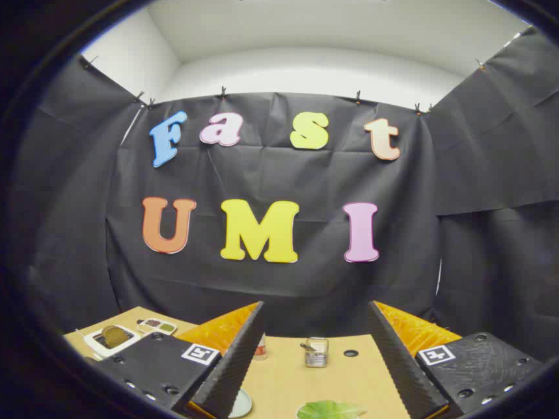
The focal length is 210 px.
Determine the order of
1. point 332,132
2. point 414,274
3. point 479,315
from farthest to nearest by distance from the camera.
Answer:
point 332,132, point 414,274, point 479,315

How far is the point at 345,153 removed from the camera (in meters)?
0.978

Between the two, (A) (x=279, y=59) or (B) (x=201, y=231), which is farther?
(A) (x=279, y=59)

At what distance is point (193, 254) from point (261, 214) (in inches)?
16.32

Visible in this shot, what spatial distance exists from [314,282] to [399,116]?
45.75 inches

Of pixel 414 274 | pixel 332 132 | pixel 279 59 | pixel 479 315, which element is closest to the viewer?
pixel 479 315

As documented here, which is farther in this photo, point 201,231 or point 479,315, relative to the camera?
point 201,231

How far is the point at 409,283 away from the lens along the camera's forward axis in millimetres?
831

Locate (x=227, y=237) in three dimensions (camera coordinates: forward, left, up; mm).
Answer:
(974, 252, -148)

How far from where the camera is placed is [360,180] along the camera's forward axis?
0.953 m

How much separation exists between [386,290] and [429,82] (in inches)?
66.14

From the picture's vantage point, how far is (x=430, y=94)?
0.961 meters

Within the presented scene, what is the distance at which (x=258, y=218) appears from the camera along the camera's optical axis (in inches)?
38.38

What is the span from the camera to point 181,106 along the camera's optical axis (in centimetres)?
107.5

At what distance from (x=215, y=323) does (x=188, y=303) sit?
1.022m

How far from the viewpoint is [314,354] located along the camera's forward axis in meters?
0.520

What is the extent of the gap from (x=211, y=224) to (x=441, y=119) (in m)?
1.393

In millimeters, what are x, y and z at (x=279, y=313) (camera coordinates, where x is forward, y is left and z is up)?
(887, 24, -568)

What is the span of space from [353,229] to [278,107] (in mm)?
846

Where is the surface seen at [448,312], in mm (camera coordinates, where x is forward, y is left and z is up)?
(623, -763, -579)

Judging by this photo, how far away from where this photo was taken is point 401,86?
998 mm

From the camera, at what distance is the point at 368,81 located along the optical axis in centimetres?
102.6
